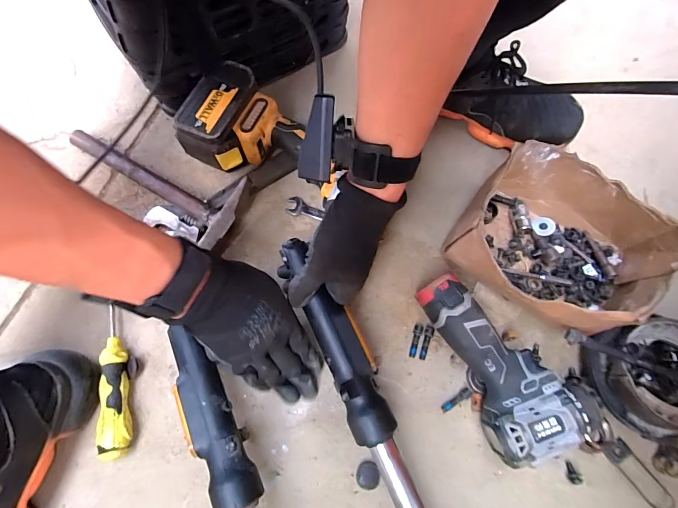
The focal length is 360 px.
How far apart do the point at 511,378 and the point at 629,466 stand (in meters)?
0.163

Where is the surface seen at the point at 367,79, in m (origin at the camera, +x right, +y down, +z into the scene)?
(0.020, -0.123, 0.251)

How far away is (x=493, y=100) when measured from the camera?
0.432m

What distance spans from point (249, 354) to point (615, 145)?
0.553m

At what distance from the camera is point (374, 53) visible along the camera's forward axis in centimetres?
23.9

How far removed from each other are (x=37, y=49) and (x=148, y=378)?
506mm

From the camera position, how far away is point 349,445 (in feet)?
1.248

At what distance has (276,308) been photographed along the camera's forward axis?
1.103 feet

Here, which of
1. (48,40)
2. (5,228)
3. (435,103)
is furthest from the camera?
(48,40)

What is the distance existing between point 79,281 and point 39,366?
0.215 metres

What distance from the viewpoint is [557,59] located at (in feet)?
1.854

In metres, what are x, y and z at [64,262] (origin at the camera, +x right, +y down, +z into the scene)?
(-0.158, 0.005, 0.204)

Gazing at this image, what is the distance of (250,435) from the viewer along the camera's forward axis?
0.379 meters

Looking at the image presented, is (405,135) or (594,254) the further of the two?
(594,254)

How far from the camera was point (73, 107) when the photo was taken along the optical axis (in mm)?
542

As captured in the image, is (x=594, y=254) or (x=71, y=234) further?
(x=594, y=254)

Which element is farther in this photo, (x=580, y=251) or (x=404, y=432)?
(x=580, y=251)

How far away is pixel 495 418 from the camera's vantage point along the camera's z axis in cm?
34.8

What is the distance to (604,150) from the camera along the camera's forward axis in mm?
491

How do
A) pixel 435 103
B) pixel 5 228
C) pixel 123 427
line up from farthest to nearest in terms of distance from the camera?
pixel 123 427 > pixel 435 103 > pixel 5 228

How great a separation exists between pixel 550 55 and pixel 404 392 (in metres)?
0.569

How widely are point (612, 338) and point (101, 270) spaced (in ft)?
1.630

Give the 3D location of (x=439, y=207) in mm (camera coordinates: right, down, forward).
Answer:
(133, -62, 472)
